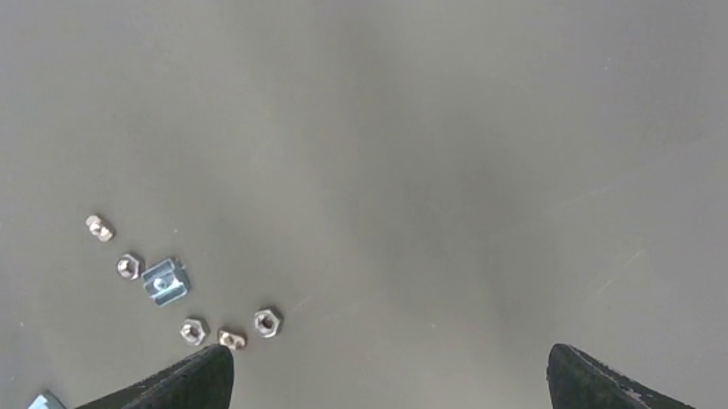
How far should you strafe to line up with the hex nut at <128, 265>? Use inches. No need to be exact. Left 5 inches.
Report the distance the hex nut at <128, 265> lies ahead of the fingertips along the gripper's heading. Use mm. About 105 millimetres.
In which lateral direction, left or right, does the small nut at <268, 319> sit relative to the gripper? Left.
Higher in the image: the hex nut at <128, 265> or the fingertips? The hex nut at <128, 265>.
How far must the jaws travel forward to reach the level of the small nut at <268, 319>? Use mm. About 77 millimetres.
